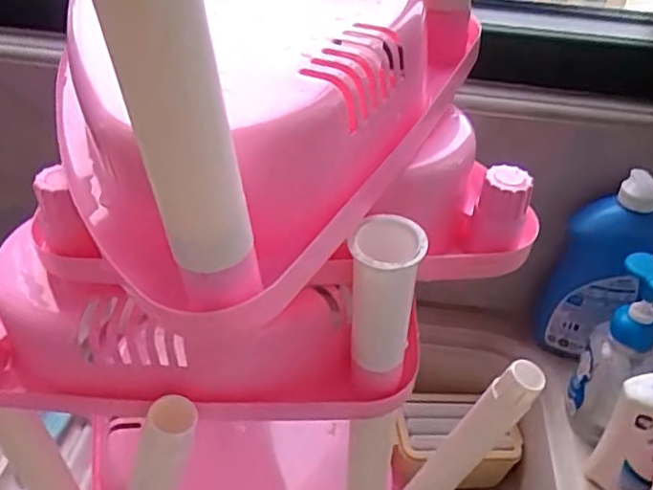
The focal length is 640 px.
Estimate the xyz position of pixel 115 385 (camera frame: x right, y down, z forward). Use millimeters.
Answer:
(-114, 76, 348)

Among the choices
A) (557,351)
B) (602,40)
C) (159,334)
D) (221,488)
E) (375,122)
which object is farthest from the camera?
(557,351)

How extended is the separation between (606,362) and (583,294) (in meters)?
0.095

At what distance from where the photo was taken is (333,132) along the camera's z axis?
26.9 cm

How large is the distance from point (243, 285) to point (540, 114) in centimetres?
44.0

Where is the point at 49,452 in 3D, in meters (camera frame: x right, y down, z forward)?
(-0.201, 0.150, 0.470)

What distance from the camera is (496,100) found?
0.615m

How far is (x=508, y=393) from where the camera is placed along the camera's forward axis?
436 mm

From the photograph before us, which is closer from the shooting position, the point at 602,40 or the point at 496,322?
the point at 602,40

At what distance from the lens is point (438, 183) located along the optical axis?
1.131ft

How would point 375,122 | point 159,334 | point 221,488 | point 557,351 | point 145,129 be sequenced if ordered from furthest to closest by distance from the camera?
point 557,351 > point 221,488 > point 159,334 > point 375,122 > point 145,129

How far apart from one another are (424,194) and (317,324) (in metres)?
0.095

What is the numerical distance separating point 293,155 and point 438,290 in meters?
0.505

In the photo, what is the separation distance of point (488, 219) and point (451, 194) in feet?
0.082

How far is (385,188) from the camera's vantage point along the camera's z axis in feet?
1.006

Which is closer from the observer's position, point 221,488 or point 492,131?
point 221,488

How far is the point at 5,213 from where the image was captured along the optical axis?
738 mm

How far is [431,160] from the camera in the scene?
0.337m

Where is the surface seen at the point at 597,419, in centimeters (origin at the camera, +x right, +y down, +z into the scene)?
(24.5, 15.8, 57.1)

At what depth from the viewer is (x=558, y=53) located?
0.642 metres

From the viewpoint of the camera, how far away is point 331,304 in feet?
1.181

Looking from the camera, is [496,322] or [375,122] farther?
[496,322]

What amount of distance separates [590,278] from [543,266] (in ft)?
0.312
